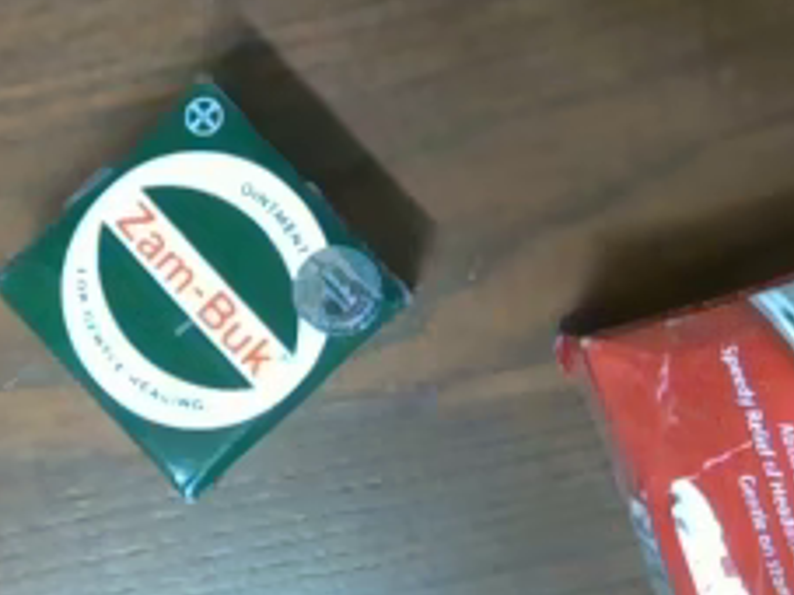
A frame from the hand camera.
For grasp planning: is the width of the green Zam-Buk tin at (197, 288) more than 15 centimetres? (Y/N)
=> N
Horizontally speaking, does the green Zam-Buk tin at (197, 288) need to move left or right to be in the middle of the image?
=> right
